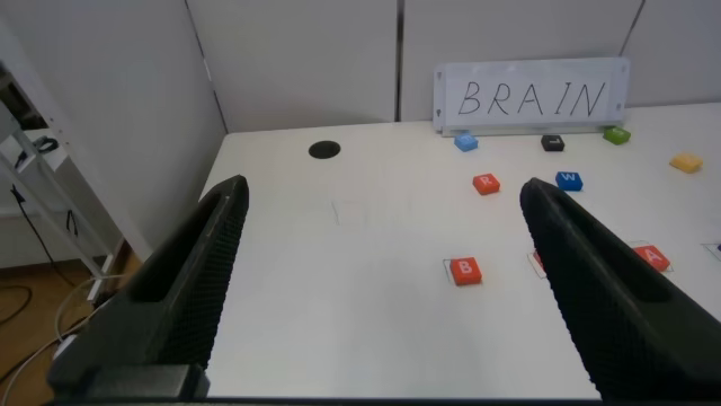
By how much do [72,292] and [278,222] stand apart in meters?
1.231

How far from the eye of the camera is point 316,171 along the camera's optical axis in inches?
24.35

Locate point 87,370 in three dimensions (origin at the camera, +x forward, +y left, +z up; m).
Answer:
(0.062, 0.046, -0.029)

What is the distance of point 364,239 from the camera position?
1.642 feet

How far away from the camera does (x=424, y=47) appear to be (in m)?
0.631

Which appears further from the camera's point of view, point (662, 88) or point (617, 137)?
point (662, 88)

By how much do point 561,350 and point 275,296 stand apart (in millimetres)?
319

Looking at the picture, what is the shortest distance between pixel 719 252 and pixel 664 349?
1.858 feet

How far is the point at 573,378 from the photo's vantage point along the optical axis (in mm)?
353

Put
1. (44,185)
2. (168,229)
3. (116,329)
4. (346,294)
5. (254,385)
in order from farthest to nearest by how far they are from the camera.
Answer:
(44,185) → (168,229) → (346,294) → (254,385) → (116,329)

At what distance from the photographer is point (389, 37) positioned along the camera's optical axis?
62.0 centimetres

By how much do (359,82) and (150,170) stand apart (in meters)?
0.386

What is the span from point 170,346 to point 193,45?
0.700 metres

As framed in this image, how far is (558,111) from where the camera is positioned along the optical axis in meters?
0.661

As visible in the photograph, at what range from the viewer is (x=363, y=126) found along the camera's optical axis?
717mm

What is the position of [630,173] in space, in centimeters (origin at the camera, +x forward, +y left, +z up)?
(57.7, -44.3, 4.6)

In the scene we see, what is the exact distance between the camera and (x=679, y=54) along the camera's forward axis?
0.662 metres

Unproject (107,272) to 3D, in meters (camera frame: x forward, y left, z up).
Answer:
(1.280, 0.873, -0.250)

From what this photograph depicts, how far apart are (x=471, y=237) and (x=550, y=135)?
288 millimetres

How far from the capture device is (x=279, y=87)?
2.295 feet

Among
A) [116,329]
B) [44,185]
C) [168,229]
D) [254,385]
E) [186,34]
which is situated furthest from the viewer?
[44,185]

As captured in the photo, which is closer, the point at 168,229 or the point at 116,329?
the point at 116,329

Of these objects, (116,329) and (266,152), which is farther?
(266,152)
